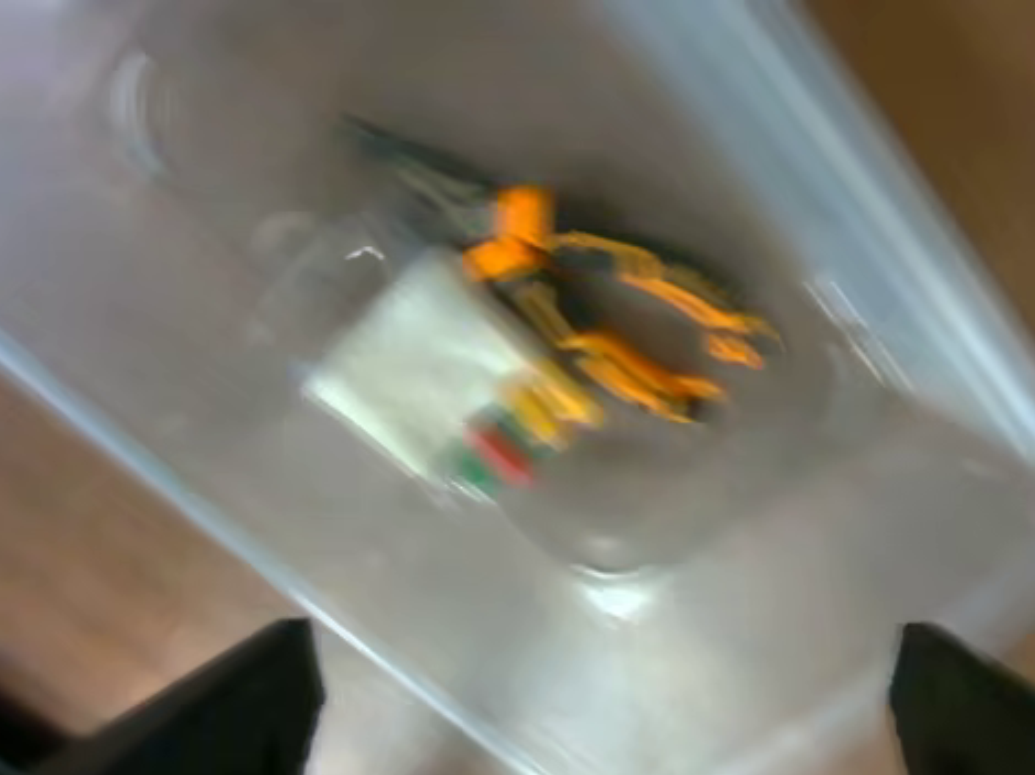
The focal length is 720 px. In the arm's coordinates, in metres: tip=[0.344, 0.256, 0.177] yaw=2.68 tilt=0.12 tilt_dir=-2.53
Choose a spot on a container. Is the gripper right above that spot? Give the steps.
Container: at (126, 164)
Going straight down, the gripper lands at: (572, 338)
Gap right in the picture: about -0.155 m
Gap up in the picture: about 0.060 m
Picture right, in the arm's axes = (cos(yaw), sin(yaw)) = (cos(2.68), sin(2.68)) = (-0.895, 0.445)
Picture up, in the arm's axes = (-sin(yaw), cos(yaw)) = (-0.445, -0.895)
Move = gap right * picture right + gap up * picture up = -0.155 * (-0.895, 0.445) + 0.060 * (-0.445, -0.895) = (0.112, -0.123) m
Goal = tip + move = (0.344, 0.256) + (0.112, -0.123) = (0.456, 0.133) m
Length of the move = sqrt(0.112^2 + (-0.123)^2) = 0.166 m
Lined up (within 0.02 m)? 0.166 >= 0.02, so no
